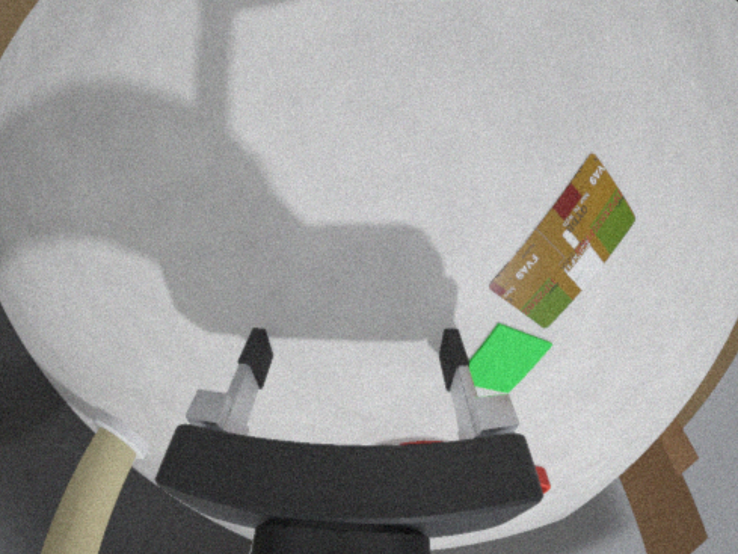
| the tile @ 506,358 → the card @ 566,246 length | 7.3cm |
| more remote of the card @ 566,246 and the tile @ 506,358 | The tile |
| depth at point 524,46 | 7.8cm |
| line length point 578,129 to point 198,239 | 18.5cm |
